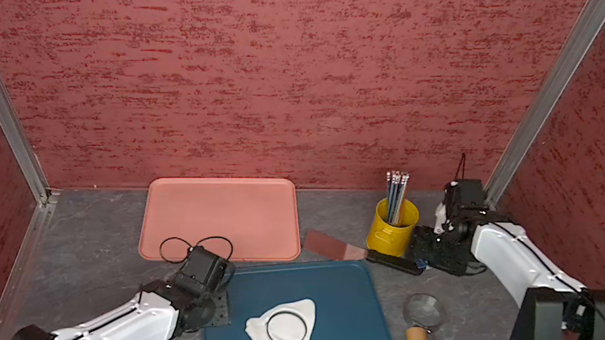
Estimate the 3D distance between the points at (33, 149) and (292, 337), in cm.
77.9
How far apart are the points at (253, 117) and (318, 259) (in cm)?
36.5
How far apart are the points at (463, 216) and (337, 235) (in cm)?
42.9
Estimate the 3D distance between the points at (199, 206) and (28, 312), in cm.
45.9
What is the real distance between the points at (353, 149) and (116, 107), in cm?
57.4
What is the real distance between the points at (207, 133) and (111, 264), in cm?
38.2
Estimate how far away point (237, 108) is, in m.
1.070
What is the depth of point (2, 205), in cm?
109.0
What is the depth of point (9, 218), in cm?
111.7
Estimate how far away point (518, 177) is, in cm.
116.8
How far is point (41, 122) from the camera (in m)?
1.104
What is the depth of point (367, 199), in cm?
122.3
